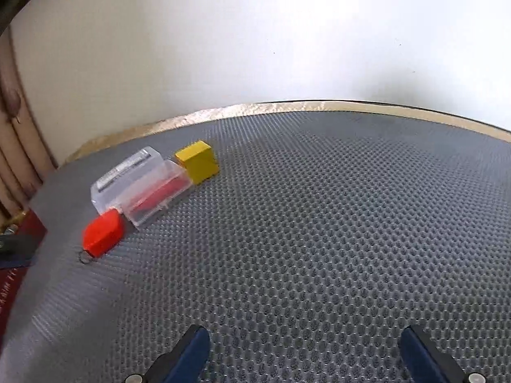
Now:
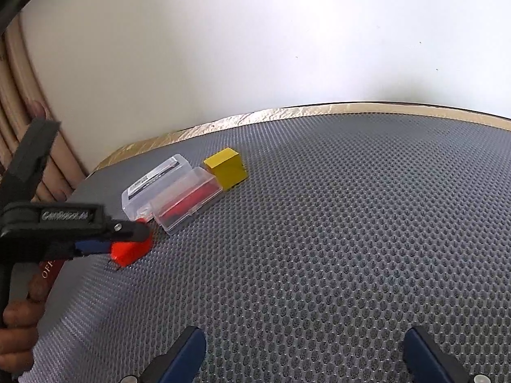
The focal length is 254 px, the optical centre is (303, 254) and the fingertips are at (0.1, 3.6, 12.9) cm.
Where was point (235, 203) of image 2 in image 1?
[206, 198]
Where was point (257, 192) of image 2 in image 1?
[228, 186]
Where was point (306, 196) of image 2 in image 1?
[279, 191]
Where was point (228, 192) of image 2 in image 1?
[199, 186]
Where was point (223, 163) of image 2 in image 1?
[195, 156]
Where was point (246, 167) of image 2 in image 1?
[217, 162]
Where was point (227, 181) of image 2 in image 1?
[198, 175]
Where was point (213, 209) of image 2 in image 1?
[183, 203]
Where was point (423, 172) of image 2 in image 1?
[399, 172]
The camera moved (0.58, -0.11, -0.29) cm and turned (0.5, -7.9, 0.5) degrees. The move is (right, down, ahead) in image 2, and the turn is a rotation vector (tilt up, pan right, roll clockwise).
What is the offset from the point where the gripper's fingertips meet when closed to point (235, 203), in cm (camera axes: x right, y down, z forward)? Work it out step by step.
In image 1: (206, 198)
Lens distortion: small
Corrected for the turn = (206, 198) rotated by (-0.5, 7.9, -0.5) degrees = (244, 203)
Disparity in x = 244 − 235 = 9 px, too small to triangulate
Depth by eye ≈ 24.5 cm
Right of the camera ≈ -6.8 cm
Down from the camera ≈ -5.2 cm
From the fingertips = (right, down, depth) − fingertips = (-6.8, -5.2, 24.5) − (0.1, 3.6, 12.9) = (-6.9, -8.8, 11.6) cm
Between the fingers? no
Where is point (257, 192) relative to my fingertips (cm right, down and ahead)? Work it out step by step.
In image 1: (228, 186)
Lens distortion: small
Corrected for the turn = (228, 186) rotated by (-0.5, 7.9, -0.5) degrees = (264, 191)
Disparity in x = 264 − 257 = 7 px, too small to triangulate
Depth by eye ≈ 25.0 cm
Right of the camera ≈ -4.7 cm
Down from the camera ≈ -6.4 cm
From the fingertips = (right, down, depth) − fingertips = (-4.7, -6.4, 25.0) − (0.1, 3.6, 12.9) = (-4.8, -10.0, 12.1) cm
Between the fingers? no
